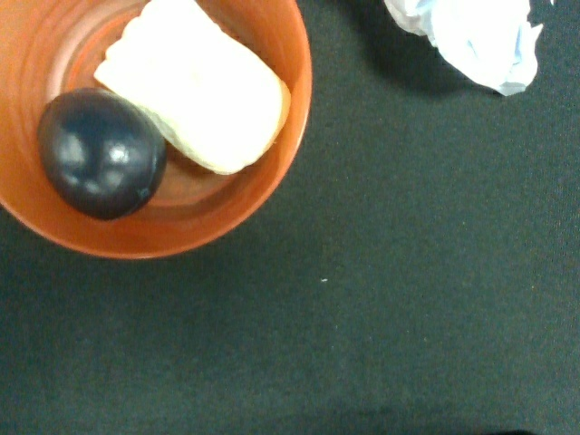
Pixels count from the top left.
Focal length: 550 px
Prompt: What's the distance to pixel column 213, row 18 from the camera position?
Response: 0.228 meters.

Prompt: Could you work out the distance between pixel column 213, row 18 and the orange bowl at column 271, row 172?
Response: 0.079 meters.

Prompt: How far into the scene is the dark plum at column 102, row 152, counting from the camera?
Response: 0.190 meters.

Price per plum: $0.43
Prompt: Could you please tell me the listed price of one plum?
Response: $0.43

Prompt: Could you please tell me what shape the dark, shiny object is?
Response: Round

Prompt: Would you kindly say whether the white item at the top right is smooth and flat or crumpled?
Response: Crumpled

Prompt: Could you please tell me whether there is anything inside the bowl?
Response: Yes, there are items inside the bowl.

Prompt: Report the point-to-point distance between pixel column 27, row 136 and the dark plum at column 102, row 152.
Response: 0.043 meters.

